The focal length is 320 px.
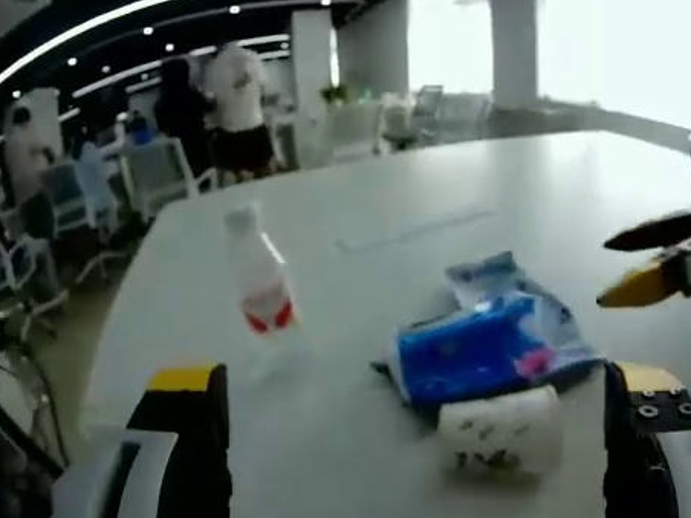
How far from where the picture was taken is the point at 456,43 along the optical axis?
118.90 inches

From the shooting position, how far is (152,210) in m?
2.098

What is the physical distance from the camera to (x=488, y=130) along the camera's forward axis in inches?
95.16

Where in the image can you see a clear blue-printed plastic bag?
(500,281)

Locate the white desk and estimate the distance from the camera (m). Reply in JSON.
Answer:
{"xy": [416, 193], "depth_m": 0.732}

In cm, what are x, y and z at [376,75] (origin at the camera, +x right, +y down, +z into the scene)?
(42.4, -312.8, 492.2)

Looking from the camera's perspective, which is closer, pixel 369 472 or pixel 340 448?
pixel 369 472

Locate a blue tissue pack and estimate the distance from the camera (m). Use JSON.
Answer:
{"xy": [480, 349], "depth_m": 0.251}

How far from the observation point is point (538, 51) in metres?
2.014

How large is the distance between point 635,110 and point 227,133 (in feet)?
10.156

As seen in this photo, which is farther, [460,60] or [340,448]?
[460,60]

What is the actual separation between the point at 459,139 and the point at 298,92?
3688 millimetres

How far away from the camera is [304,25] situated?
4571mm

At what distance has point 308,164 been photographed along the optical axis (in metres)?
2.563

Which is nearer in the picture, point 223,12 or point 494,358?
point 494,358

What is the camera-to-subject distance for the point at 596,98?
1664 millimetres

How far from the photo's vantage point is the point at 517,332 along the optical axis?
25.1cm

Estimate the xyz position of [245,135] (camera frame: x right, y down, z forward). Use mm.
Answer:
(-838, -954, 2386)

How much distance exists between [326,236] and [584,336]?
0.449 m

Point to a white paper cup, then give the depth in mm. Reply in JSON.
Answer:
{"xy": [500, 430], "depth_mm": 172}

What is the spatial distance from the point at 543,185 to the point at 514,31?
8.616ft

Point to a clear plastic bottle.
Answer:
[263, 288]
